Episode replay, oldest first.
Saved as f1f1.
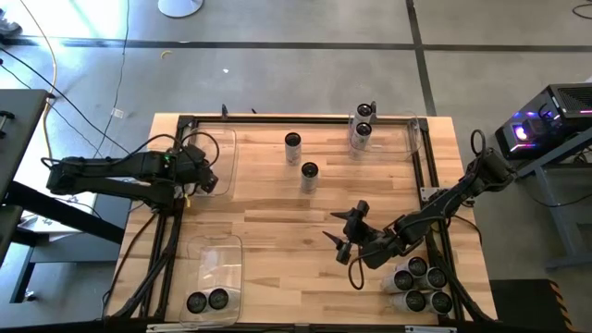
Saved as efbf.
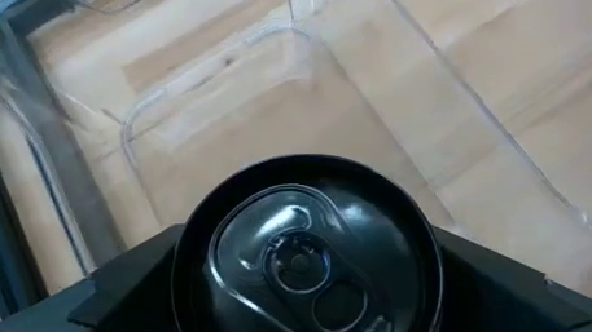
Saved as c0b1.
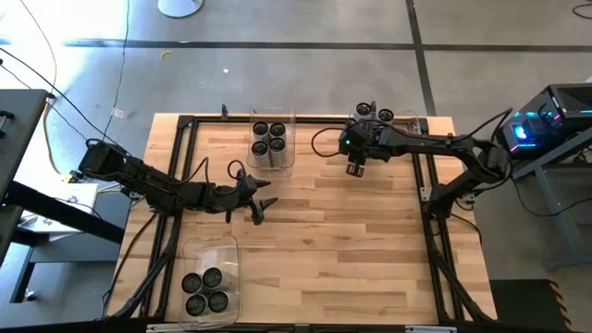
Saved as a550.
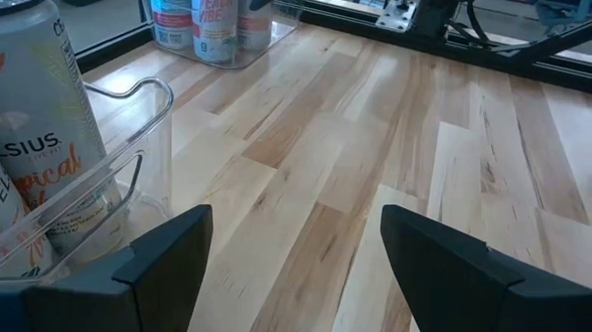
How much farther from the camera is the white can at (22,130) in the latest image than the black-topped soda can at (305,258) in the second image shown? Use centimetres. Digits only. 5.6
